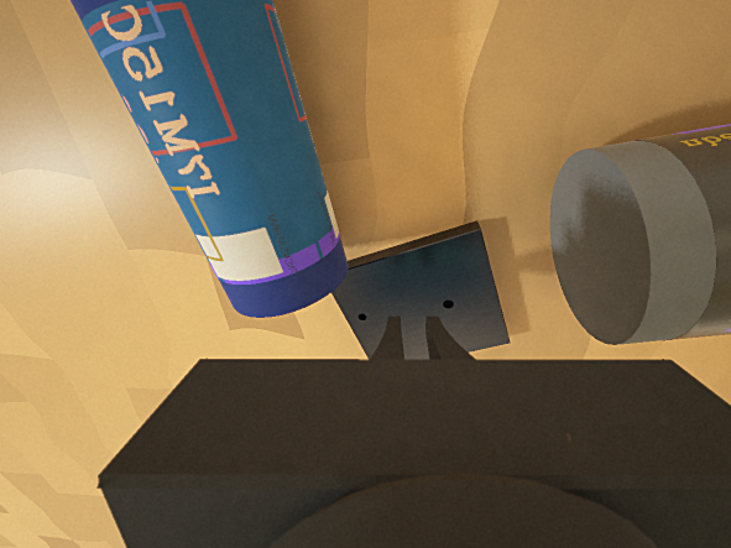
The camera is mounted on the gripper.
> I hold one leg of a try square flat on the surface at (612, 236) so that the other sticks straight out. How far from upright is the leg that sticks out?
90°
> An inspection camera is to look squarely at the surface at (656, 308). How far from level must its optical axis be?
89°
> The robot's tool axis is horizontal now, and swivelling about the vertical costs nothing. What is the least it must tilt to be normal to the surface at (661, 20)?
90°
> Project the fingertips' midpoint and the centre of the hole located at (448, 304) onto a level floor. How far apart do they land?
0.021 m
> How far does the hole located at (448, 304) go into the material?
0.004 m
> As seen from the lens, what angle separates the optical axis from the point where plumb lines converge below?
33°
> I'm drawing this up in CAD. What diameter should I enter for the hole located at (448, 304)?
0.006 m
